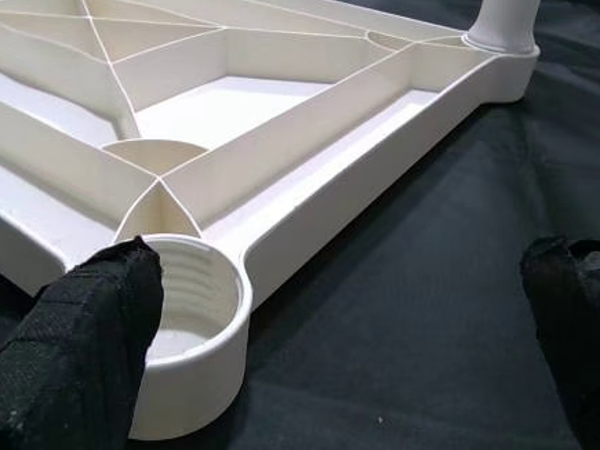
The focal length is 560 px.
The distance between the camera and the surface at (4,316) comes out to 8 inches.
The empty socket located at (181,318) appears at a camera distance of 7 inches.
The distance between the camera and the surface at (20,268) comes out to 8 inches.
The surface at (338,420) appears at a camera distance of 7 inches.
The surface at (97,71) is farther from the camera than the surface at (542,280) by 9 inches.
By my estimate, the surface at (43,71) is 14 inches from the camera.
